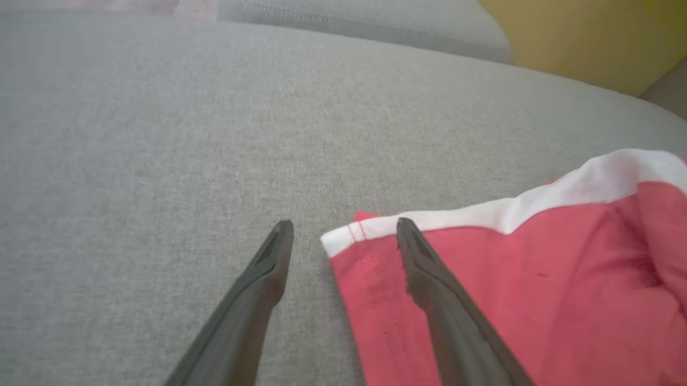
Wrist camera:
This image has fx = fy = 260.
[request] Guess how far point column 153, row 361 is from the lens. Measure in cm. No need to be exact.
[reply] 9
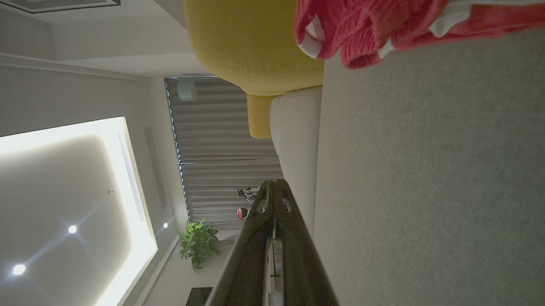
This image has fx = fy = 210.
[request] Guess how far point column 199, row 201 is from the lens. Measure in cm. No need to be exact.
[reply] 426
